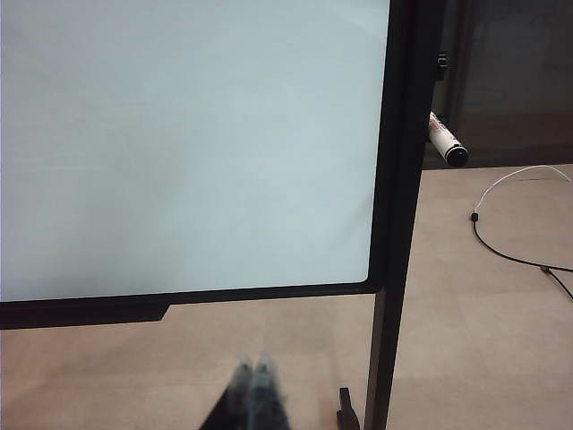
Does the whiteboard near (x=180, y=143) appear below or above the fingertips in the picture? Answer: above
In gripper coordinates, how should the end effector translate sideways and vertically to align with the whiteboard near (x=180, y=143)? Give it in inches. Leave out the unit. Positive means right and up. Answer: -3.7, -2.0
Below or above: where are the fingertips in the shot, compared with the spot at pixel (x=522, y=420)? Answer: above
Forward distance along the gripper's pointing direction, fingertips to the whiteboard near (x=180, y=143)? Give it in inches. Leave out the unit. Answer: 10.6
